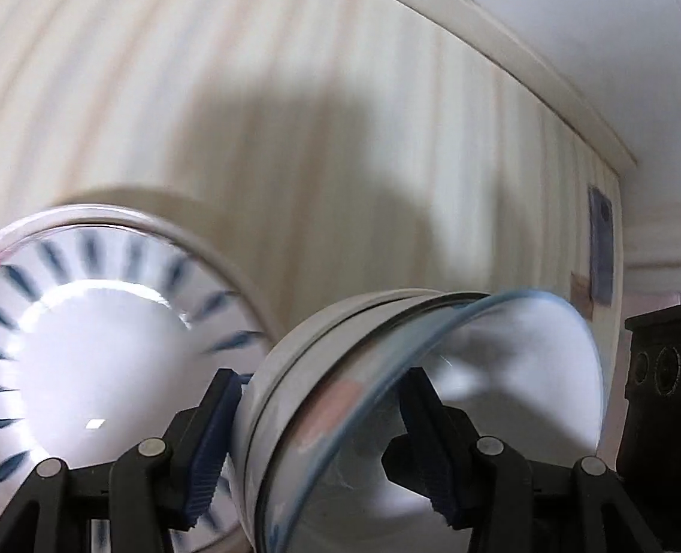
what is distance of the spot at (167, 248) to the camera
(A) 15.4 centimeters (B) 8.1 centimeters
(A) 15.4 centimeters
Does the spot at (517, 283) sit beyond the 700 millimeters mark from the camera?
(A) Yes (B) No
(B) No
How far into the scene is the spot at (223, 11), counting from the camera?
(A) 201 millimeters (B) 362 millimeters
(A) 201 millimeters
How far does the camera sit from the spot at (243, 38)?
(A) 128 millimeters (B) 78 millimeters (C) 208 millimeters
(C) 208 millimeters
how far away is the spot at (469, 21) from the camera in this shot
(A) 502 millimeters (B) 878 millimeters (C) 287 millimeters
(C) 287 millimeters
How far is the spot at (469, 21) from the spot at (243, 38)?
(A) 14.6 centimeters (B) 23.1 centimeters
(B) 23.1 centimeters
